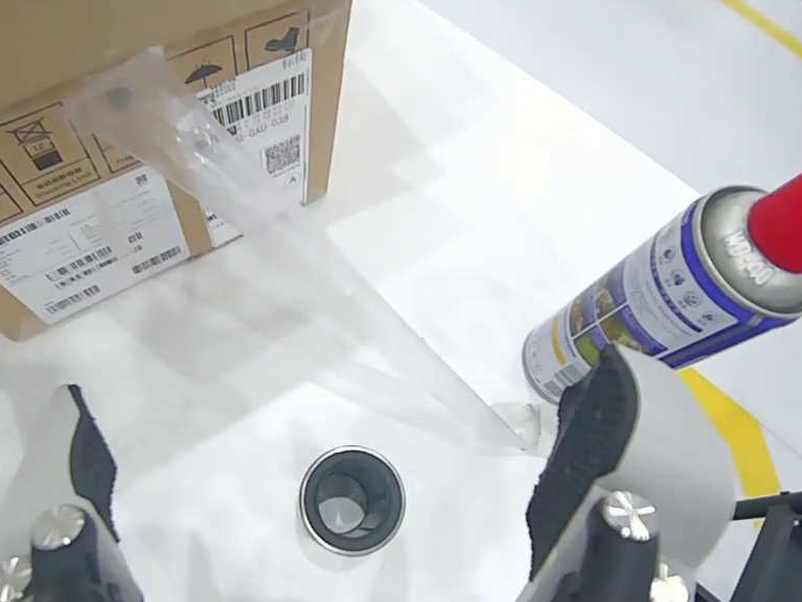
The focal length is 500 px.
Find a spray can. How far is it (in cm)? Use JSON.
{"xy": [734, 270], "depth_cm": 18.8}
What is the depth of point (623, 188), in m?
0.397
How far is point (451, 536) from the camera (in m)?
0.304
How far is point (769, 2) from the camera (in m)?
1.673
